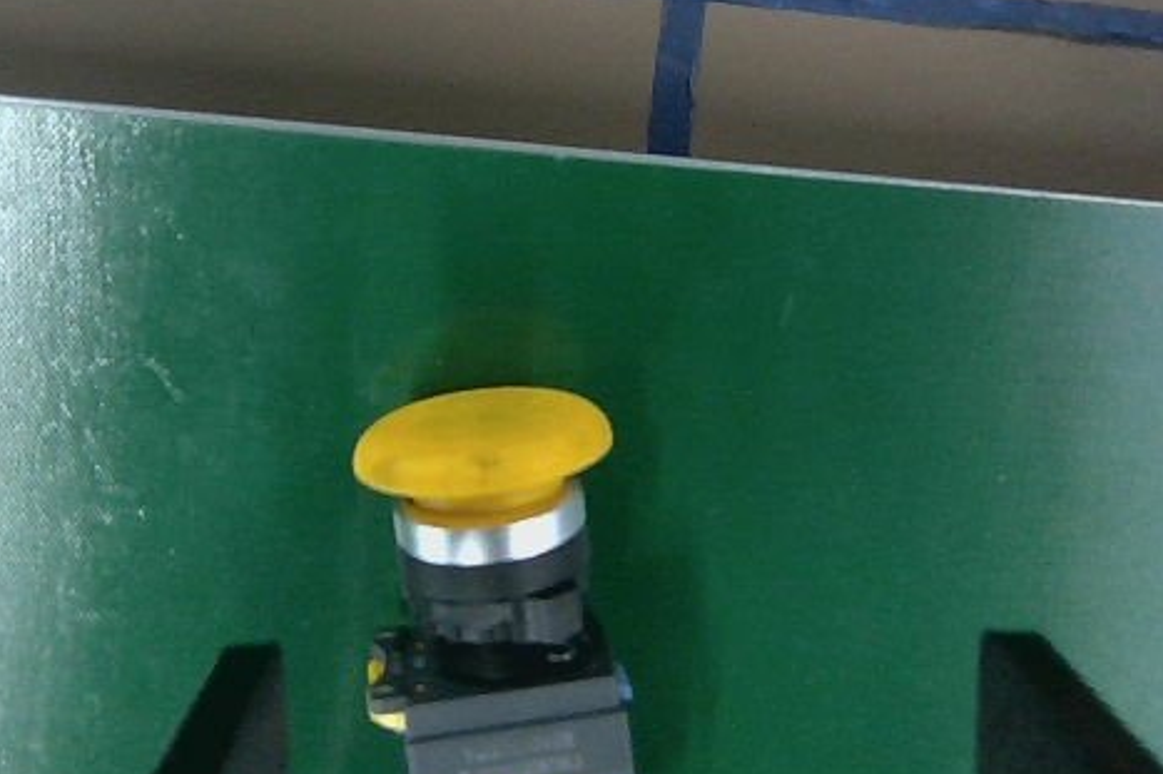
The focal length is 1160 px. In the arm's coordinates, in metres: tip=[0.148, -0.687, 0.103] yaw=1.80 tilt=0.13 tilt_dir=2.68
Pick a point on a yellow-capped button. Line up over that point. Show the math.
Yellow-capped button: pixel (486, 456)
Where the gripper would land: (602, 613)
Error right in the picture ≈ -0.018 m
Error up in the picture ≈ 0.027 m
Picture right, in the arm's axes = (cos(yaw), sin(yaw)) = (cos(1.80), sin(1.80)) = (-0.227, 0.974)
Picture up, in the arm's axes = (-sin(yaw), cos(yaw)) = (-0.974, -0.227)
Move = error right × picture right + error up × picture up = -0.018 × (-0.227, 0.974) + 0.027 × (-0.974, -0.227) = (-0.022, -0.024) m
New position = tip + move = (0.148, -0.687) + (-0.022, -0.024) = (0.126, -0.711) m
Length of the move = √((-0.022)² + (-0.024)²) = 0.033 m
Lined up to begin with (within 0.02 m)? 0.033 ≥ 0.02, so no
